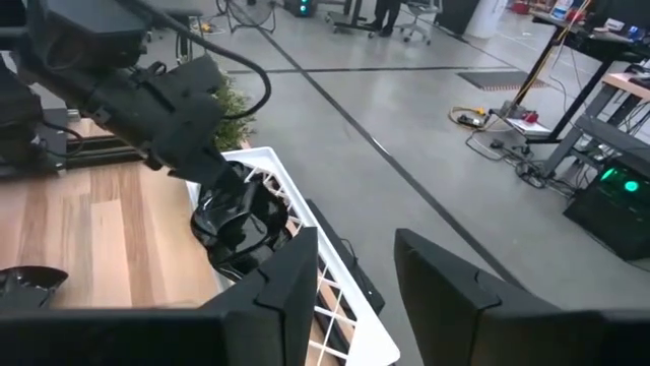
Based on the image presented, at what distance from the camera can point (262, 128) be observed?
246.7 centimetres

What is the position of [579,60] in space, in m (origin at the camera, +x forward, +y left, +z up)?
(2.758, -2.142, 1.040)

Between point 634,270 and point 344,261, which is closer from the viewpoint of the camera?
point 344,261

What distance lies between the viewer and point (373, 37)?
4956mm

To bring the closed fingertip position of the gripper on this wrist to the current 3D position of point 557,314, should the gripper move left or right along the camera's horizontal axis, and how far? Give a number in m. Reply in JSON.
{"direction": "right", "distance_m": 0.019}

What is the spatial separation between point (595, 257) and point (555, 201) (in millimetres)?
514

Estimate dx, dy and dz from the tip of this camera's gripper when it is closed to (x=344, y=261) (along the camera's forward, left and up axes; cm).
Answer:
(88.6, -4.7, -21.6)

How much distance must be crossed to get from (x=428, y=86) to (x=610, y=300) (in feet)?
8.67

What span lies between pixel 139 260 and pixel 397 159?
215.1cm

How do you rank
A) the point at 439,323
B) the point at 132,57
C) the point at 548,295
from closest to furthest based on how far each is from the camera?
the point at 439,323, the point at 132,57, the point at 548,295

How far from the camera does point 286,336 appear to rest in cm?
6.3

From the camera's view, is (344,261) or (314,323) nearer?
(314,323)

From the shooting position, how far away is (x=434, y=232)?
1932 millimetres

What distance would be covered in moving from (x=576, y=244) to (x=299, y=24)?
430.5cm

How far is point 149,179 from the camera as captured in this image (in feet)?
2.15

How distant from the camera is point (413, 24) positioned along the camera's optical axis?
5173 millimetres

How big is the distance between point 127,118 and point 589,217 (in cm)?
272.0

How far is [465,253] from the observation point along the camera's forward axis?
1.84 meters

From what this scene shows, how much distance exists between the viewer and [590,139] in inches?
96.30

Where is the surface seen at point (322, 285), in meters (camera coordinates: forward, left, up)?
(0.377, 0.004, -0.116)

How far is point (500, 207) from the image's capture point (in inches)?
88.00

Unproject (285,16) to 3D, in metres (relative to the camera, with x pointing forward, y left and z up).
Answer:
(4.990, 0.604, 2.536)

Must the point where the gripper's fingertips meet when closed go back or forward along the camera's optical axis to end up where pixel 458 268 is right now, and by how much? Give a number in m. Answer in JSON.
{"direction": "back", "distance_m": 0.033}

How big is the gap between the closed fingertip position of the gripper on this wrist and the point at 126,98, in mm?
249

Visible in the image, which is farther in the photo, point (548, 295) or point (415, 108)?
point (415, 108)

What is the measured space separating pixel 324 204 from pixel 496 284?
1.87 metres

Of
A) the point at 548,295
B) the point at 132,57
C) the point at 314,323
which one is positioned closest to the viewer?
the point at 132,57
